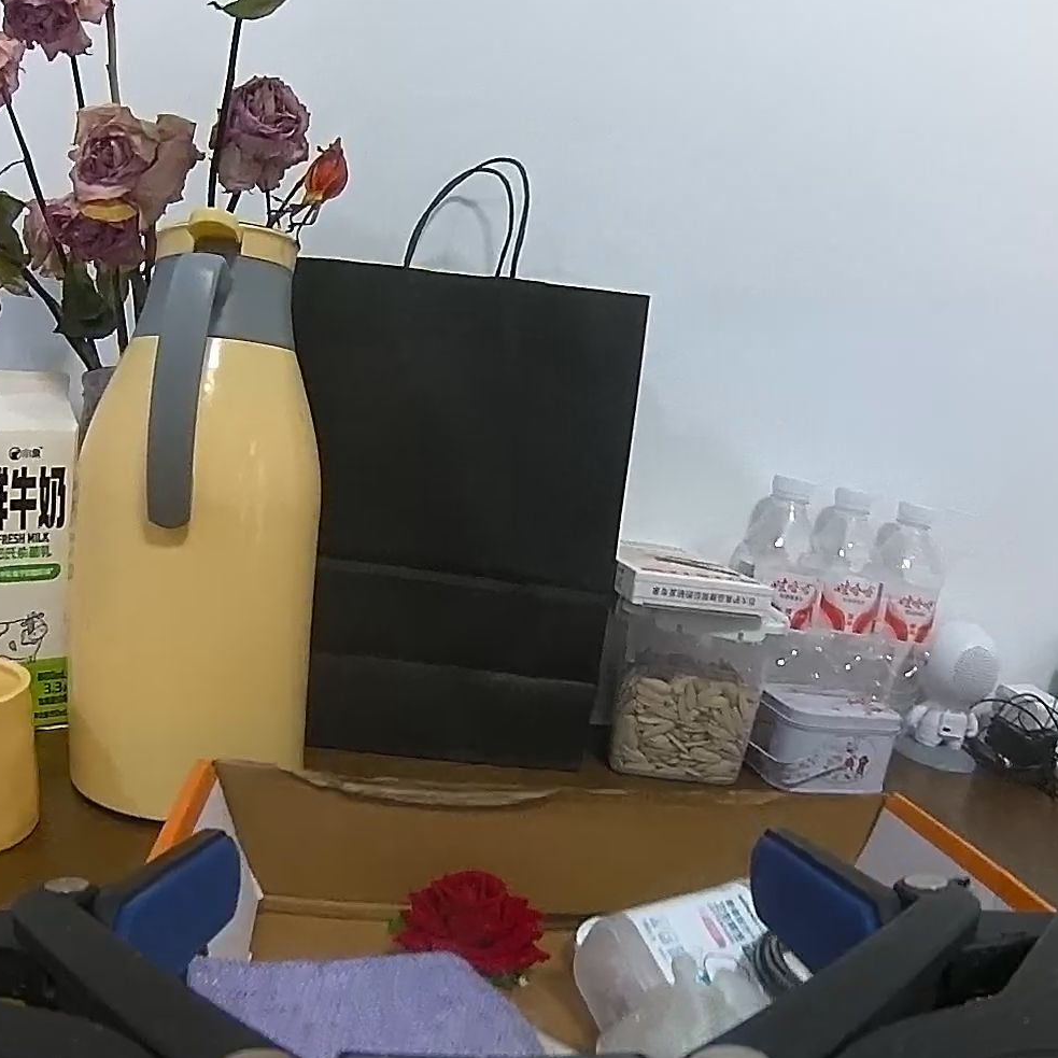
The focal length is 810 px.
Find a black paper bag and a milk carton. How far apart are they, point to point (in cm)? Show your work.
Black paper bag: pixel (460, 522), depth ≈ 52.0 cm
Milk carton: pixel (24, 554), depth ≈ 43.9 cm
Gap in the image plane ≈ 27.2 cm
Depth gap = 52.0 − 43.9 = 8.1 cm
Distance = √(gap in the image plane² + depth gap²) = √(27.2² + 8.1²) = 28.4 cm
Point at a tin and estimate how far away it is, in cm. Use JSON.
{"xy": [826, 753], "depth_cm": 55.2}
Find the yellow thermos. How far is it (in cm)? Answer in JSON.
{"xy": [196, 576], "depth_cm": 36.7}
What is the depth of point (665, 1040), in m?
0.195
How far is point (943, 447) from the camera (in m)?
0.648
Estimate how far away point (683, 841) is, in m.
0.353
